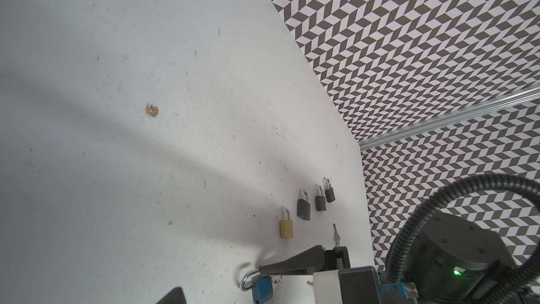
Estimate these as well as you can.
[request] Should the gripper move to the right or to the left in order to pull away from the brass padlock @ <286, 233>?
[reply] left
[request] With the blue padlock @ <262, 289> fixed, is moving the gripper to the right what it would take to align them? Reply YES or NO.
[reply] NO
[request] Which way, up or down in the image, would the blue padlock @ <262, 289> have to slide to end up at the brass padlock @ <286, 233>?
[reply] up
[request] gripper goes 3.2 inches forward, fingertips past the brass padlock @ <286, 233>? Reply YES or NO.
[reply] NO
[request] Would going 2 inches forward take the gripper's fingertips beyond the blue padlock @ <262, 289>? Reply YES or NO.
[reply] NO
